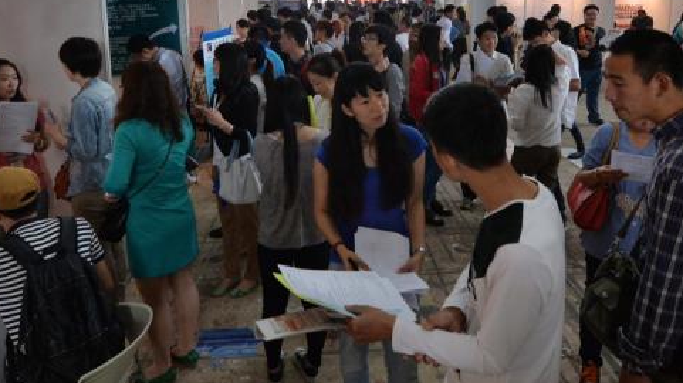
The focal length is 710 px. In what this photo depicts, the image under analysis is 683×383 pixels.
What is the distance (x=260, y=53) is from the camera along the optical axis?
16.9ft

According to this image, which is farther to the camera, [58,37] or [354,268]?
[58,37]

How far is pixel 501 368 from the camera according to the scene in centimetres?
146

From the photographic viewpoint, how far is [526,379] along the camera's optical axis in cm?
157

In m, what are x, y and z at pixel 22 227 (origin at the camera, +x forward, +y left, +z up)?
(2.40, 1.07, -0.12)

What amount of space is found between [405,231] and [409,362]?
0.50 m

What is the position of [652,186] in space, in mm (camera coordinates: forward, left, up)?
(1717, -766, 12)

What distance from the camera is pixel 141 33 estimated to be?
646cm

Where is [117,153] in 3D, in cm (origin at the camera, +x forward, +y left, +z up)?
(311, 98, 16)

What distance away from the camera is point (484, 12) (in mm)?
15593

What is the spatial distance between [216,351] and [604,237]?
211 cm

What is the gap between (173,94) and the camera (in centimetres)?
331

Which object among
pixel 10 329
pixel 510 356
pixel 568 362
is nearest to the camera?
pixel 510 356

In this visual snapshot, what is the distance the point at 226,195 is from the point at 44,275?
187 centimetres

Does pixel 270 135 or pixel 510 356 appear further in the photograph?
pixel 270 135

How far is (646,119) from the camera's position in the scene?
1.76 meters

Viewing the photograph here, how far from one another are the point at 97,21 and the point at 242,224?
1.53 meters

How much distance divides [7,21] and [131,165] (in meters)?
1.76

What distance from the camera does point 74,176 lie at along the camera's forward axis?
3.95 m

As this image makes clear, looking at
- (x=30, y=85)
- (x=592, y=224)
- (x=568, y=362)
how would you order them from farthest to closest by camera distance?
(x=30, y=85) → (x=568, y=362) → (x=592, y=224)

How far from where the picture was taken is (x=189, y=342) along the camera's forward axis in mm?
3697

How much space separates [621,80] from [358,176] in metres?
1.11

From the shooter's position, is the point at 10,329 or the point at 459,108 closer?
the point at 459,108
